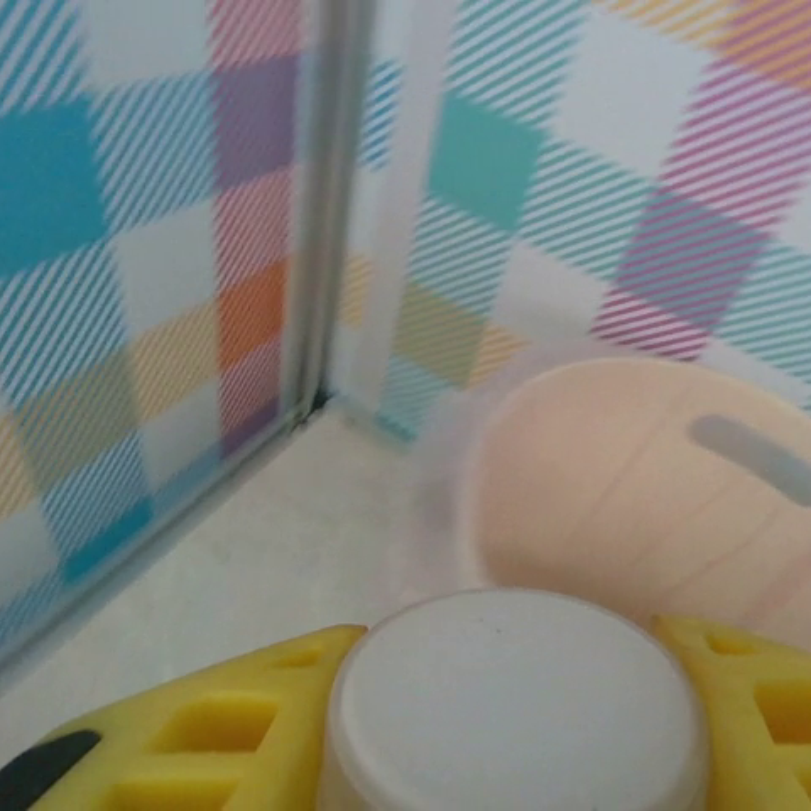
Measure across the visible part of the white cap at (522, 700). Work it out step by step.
Actual size ~ 3.7 cm
Endpoints: (332, 700), (696, 700)
Size in pixels = 696 - 332 = 364 px
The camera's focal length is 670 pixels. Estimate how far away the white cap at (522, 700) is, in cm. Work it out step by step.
Distance = focal length * actual size / size in pixels = 670 * 3.7 / 364 = 6.8 cm
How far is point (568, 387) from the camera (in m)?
0.363
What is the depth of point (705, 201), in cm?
45.9
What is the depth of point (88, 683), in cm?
45.4
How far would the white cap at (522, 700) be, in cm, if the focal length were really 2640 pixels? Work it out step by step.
Distance = focal length * actual size / size in pixels = 2640 * 3.7 / 364 = 26.8 cm
